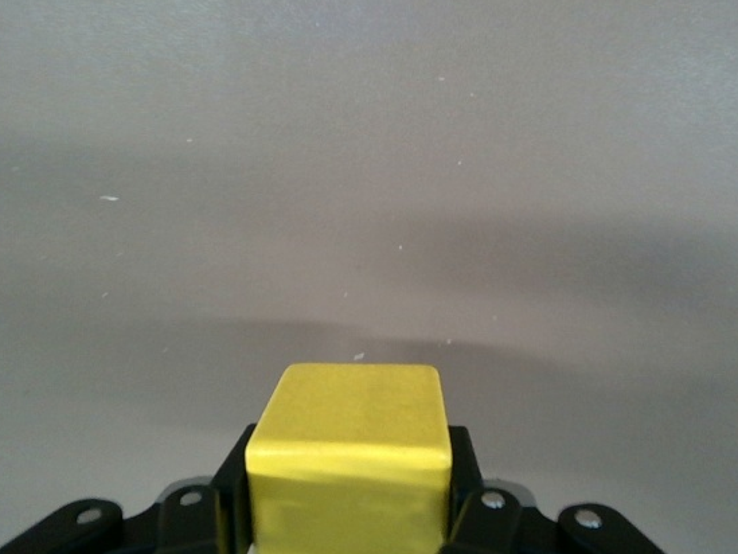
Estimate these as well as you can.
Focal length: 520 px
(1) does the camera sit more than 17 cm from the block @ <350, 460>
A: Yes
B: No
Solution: B
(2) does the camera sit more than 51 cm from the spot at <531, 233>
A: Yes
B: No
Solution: B
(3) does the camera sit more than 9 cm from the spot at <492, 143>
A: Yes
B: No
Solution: A
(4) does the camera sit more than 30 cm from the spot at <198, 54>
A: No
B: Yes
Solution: A
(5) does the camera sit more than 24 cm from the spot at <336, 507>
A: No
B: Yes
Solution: A
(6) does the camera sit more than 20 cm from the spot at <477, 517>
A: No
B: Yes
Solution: A
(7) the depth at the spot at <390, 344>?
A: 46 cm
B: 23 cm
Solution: B
